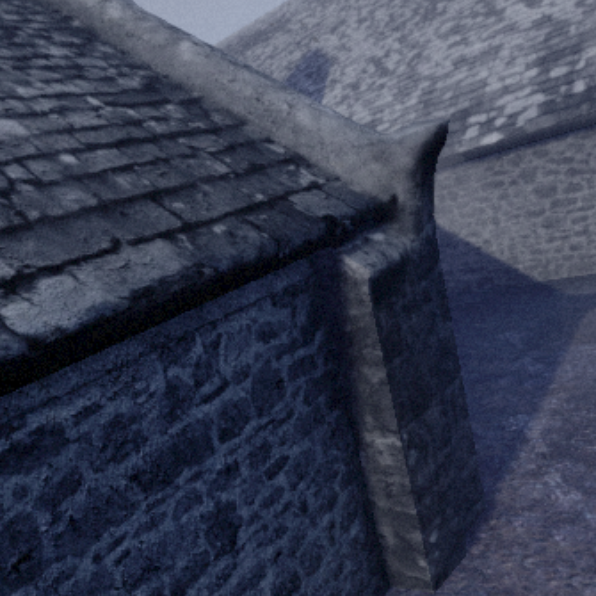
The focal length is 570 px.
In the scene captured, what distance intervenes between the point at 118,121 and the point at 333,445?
2682 millimetres

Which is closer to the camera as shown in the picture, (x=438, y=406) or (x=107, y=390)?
(x=107, y=390)

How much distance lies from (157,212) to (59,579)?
1.97 meters

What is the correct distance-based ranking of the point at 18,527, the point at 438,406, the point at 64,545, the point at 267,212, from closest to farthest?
1. the point at 18,527
2. the point at 64,545
3. the point at 267,212
4. the point at 438,406

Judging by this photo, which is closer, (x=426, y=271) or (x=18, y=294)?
(x=18, y=294)

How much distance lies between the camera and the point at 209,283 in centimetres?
289

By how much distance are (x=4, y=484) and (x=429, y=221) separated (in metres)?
3.68

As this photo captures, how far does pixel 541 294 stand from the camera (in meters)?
12.0

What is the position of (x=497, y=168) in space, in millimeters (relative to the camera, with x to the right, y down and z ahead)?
(3811, -2465, 12868)

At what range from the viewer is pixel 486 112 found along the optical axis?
13.2 meters

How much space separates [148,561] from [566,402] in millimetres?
5890

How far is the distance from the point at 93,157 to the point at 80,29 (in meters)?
2.45

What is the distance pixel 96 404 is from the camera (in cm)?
243

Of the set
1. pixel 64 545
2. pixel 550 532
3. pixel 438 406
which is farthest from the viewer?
pixel 550 532

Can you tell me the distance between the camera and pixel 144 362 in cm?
269

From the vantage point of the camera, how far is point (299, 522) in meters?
3.58

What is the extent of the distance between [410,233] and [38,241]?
2.81 meters

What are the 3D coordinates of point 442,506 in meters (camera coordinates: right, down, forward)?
(1.08, 1.62, 4.47)

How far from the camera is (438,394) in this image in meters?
4.54

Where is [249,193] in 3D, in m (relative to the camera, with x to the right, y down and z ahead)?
(-0.34, -0.66, 3.83)

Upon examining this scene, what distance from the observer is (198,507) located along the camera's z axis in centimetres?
286

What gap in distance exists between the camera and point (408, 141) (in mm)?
4463

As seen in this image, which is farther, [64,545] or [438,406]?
[438,406]
